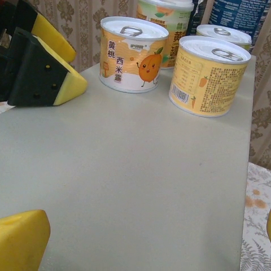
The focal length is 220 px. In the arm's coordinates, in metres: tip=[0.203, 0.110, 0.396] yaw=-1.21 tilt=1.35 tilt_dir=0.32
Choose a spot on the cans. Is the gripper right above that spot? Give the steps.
Cans: at (208, 76)
Spot straight below the gripper: (147, 257)
Offset right in the image ≈ 0.050 m
Offset up in the image ≈ 0.147 m
Image right, in the arm's axes = (cos(yaw), sin(yaw)) = (cos(-1.21), sin(-1.21)) = (0.353, -0.936)
Image up, in the arm's axes = (-sin(yaw), cos(yaw)) = (0.936, 0.353)
Move = offset right × image right + offset up × image up = 0.050 × (0.353, -0.936) + 0.147 × (0.936, 0.353) = (0.155, 0.005) m
New position = tip + move = (0.203, 0.110) + (0.155, 0.005) = (0.358, 0.115) m
Distance to move = √(0.155² + 0.005²) = 0.155 m
Lined up (within 0.02 m)? 0.155 ≥ 0.02, so no
